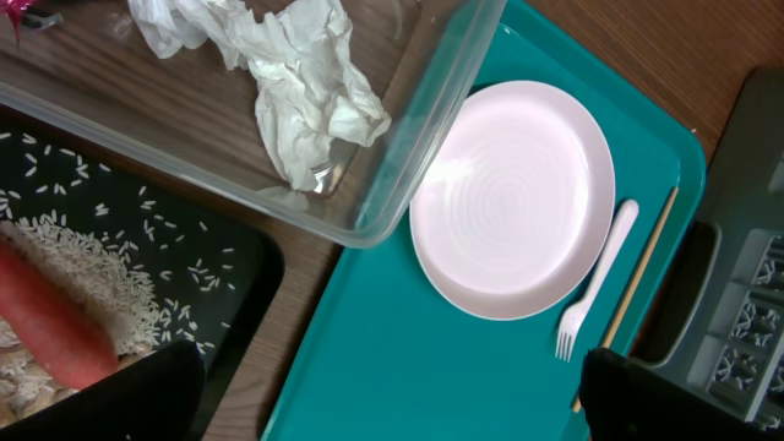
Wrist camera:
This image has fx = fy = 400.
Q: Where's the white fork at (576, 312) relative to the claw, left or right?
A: right
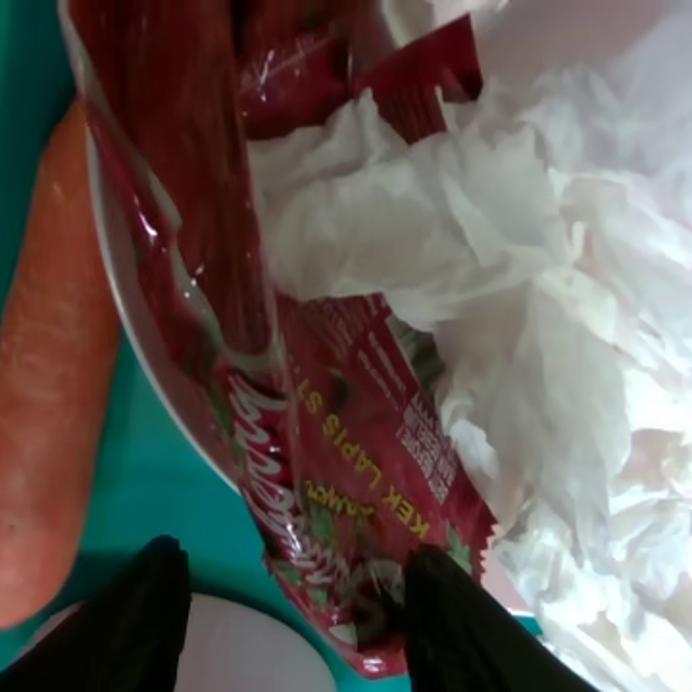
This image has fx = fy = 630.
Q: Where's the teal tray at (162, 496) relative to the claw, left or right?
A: left
